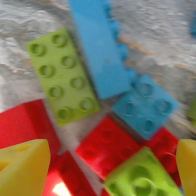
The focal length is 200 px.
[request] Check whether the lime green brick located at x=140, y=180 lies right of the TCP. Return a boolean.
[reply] true
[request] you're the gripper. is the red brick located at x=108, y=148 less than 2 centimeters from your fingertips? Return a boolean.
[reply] false
